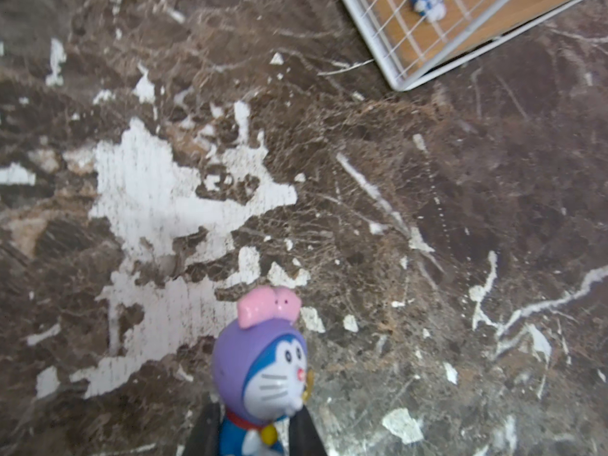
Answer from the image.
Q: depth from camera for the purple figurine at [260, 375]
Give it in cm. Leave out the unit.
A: 8
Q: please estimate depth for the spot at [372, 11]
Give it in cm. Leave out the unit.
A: 19
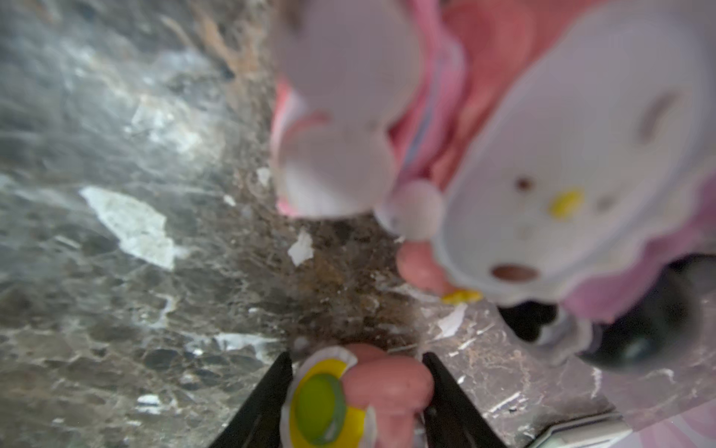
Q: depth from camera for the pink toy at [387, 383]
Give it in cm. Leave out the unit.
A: 7
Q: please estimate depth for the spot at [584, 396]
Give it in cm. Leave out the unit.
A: 19
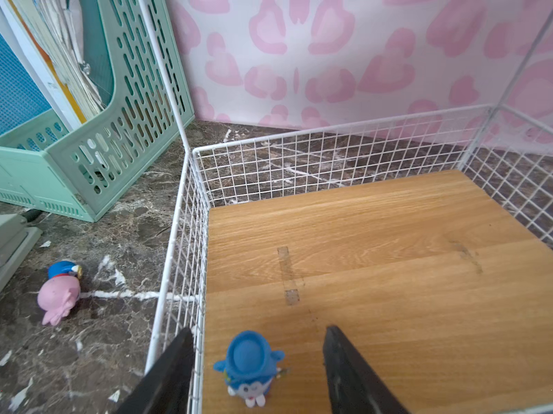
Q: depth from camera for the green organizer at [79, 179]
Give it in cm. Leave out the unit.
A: 23
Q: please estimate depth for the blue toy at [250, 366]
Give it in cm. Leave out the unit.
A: 12
